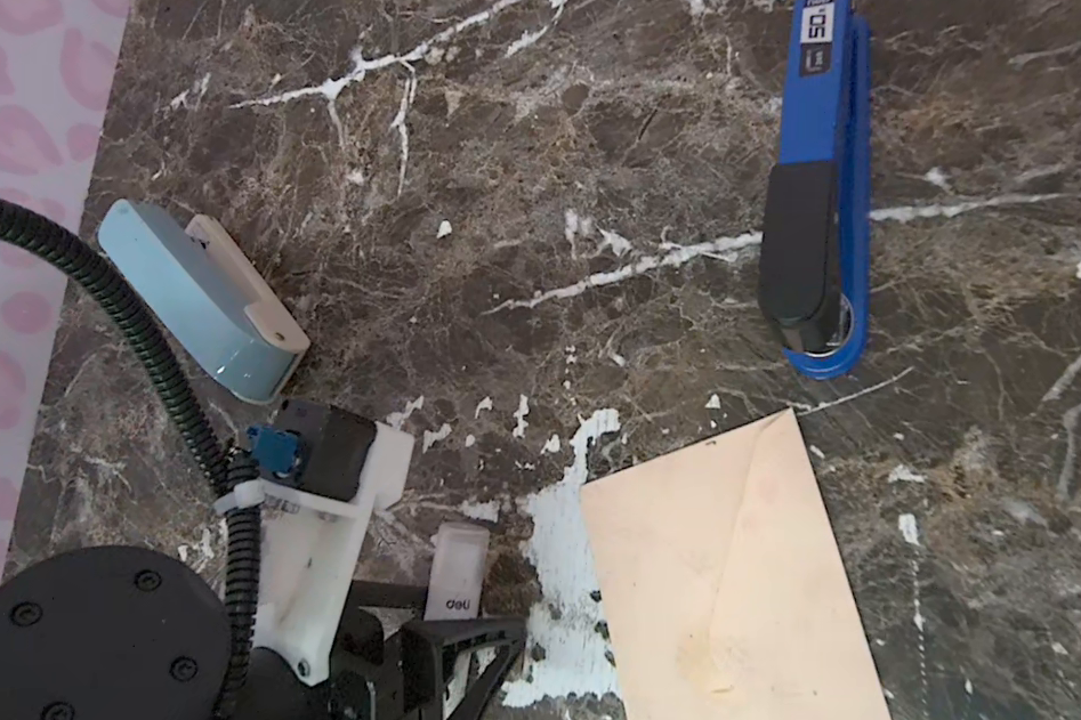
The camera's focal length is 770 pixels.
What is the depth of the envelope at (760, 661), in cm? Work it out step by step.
Real span ~ 10.9 cm
Edge pixels: (626, 703), (862, 630)
Apparent span = sqrt((862 - 626)**2 + (703 - 630)**2) = 247 px
Distance from the camera = focal length * real span / apparent span = 770 * 10.9 / 247 = 34.0 cm
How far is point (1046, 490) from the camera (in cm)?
28.8
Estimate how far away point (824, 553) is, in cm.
31.5
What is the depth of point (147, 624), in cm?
19.9
